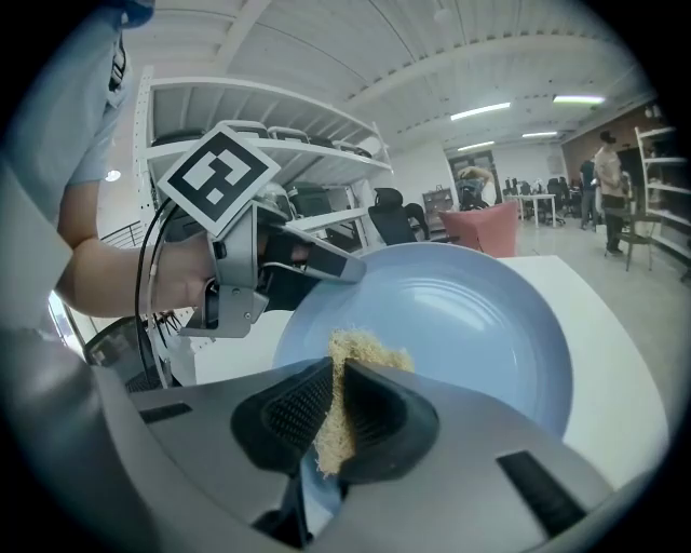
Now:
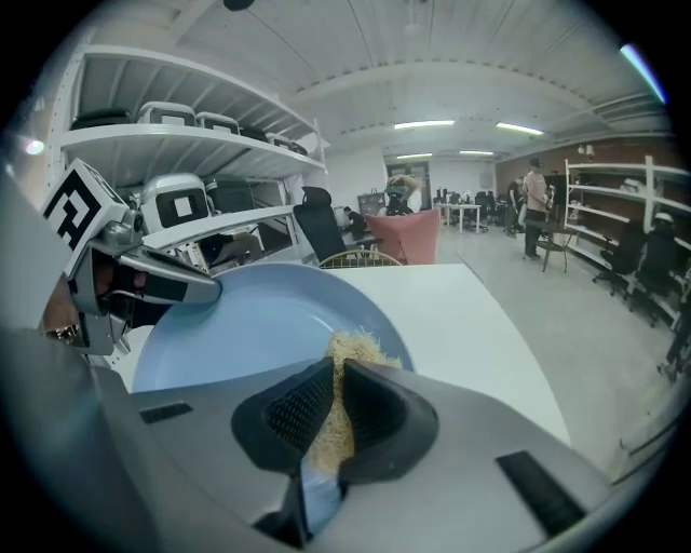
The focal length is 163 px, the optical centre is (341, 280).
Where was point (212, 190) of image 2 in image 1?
[293, 197]
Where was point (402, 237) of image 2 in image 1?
[479, 232]
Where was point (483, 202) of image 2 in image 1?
[556, 190]
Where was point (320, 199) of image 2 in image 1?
[391, 199]
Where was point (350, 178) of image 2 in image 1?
[414, 177]
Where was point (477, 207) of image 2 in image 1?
[551, 197]
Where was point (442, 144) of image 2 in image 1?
[501, 129]
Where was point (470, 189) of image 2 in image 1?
[540, 177]
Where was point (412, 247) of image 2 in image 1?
[491, 244]
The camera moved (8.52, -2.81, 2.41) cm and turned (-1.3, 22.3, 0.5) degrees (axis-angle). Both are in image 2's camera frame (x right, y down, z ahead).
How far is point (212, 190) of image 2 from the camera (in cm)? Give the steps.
Same point in image 1: (293, 197)
Lens distortion: too large to triangulate
Estimated depth ≈ 62.8 cm
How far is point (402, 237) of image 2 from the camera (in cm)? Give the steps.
Same point in image 1: (479, 232)
Lens distortion: too large to triangulate
Estimated depth ≈ 126.4 cm
